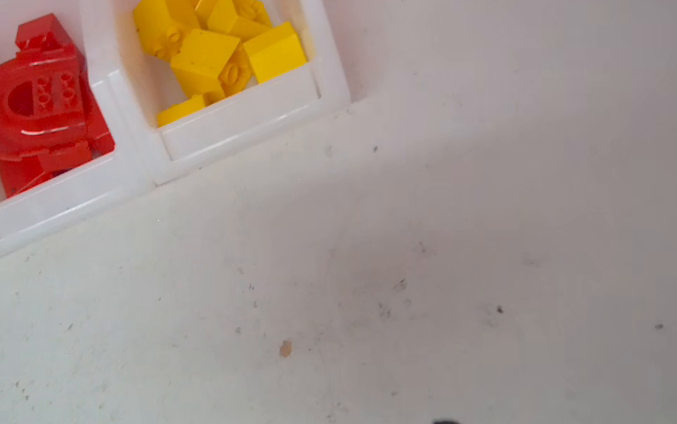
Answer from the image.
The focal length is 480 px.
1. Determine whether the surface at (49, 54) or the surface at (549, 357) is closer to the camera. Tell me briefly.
The surface at (549, 357) is nearer.
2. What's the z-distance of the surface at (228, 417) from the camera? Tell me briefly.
It's about 236 mm away.
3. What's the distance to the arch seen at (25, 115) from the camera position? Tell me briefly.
Somewhere near 270 mm.
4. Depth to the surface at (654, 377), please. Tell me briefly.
About 235 mm from the camera.
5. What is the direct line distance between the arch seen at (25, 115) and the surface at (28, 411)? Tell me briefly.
About 173 mm.
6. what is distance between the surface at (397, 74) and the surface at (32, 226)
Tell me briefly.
It comes to 240 mm.
